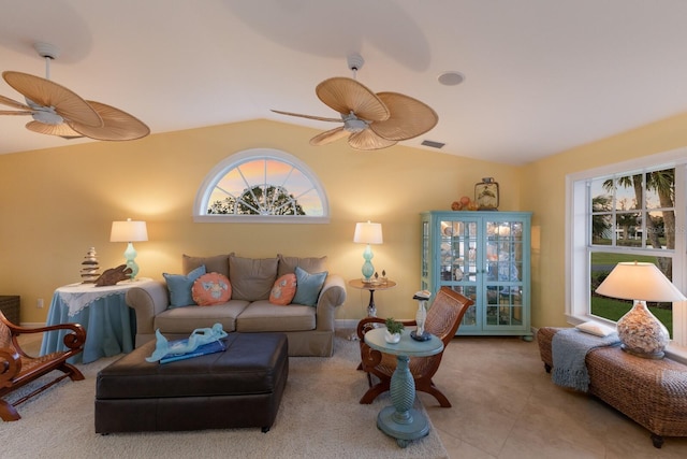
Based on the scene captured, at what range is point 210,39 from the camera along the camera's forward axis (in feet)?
7.71

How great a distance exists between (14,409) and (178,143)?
10.2 feet

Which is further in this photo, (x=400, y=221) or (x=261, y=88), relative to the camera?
(x=400, y=221)

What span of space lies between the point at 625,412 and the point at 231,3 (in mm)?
3702

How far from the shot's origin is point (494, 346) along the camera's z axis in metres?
3.54

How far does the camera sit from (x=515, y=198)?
4301 millimetres

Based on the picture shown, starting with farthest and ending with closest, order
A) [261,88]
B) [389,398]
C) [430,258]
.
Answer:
1. [430,258]
2. [261,88]
3. [389,398]

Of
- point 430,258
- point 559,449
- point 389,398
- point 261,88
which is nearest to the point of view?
point 559,449

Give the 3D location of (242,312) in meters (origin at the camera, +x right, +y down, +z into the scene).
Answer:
(-1.07, 0.87, 3.28)

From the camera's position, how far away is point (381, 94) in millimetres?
1808

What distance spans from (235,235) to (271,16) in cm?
278

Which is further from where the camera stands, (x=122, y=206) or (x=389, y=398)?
(x=122, y=206)

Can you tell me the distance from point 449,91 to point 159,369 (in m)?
2.96

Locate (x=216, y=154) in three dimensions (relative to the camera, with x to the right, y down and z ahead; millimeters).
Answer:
(-1708, -1009, 4168)

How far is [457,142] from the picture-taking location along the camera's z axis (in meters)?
3.74

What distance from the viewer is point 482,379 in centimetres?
275

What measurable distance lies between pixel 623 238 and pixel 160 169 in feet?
17.3

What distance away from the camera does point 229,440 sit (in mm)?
1947

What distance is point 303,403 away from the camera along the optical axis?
2.35 meters

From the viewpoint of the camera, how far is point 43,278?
13.1ft

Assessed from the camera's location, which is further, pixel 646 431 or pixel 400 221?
pixel 400 221

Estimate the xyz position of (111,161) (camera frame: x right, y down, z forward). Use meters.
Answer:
(-3.04, -0.88, 4.05)

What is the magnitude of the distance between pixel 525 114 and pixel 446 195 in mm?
1609
